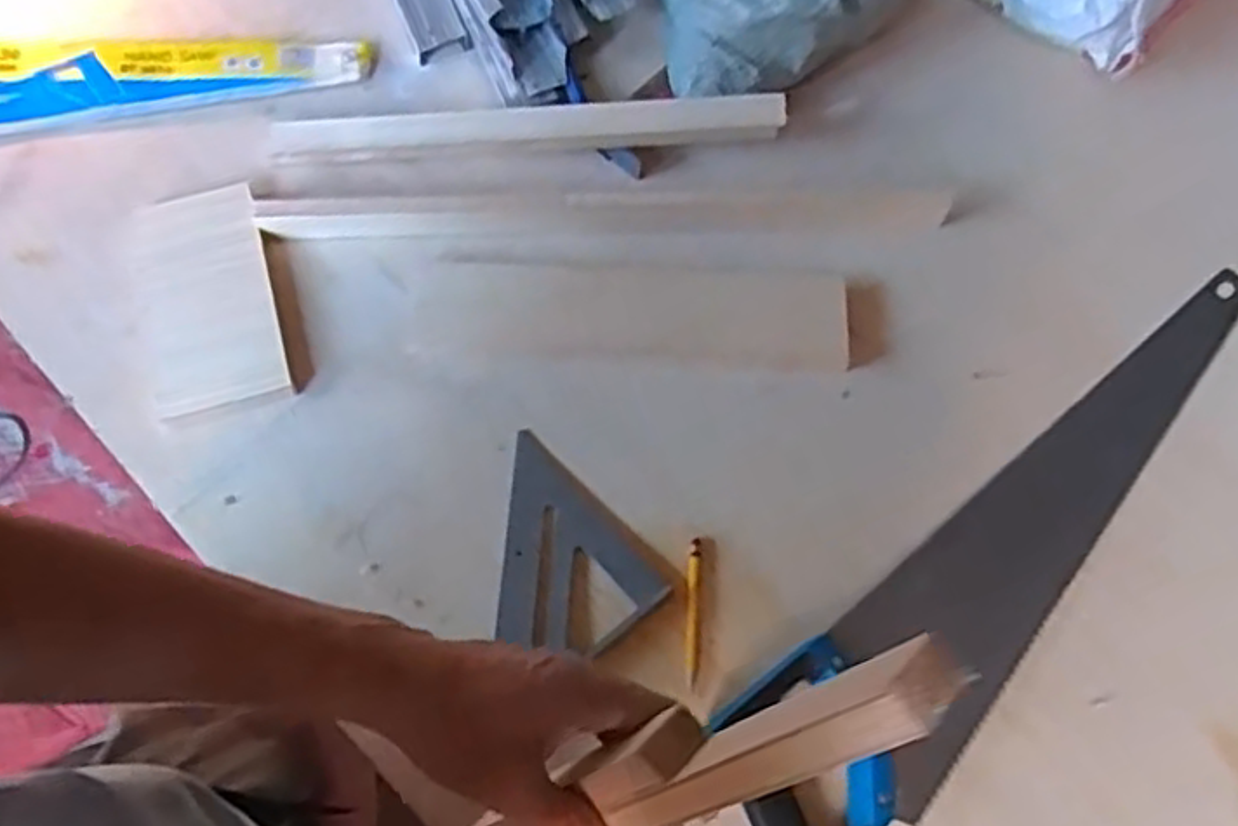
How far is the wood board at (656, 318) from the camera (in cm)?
84.2
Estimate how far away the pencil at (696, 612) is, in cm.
75.3
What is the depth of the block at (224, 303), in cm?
85.6
